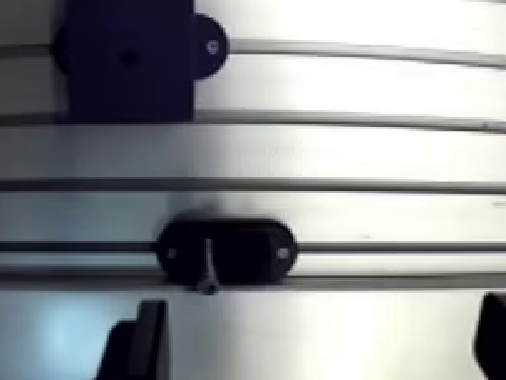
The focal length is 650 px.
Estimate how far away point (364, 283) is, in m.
0.495
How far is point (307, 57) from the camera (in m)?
0.429
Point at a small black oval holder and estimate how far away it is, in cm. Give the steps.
Position in the image: (227, 248)
Edge pixels: (156, 253), (297, 253)
Size in pixels = 297 - 156 = 141 px
Actual size ≈ 10.4 cm
Distance = focal length * actual size / size in pixels = 650 * 10.4 / 141 = 47.9 cm
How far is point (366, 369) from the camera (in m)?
0.520
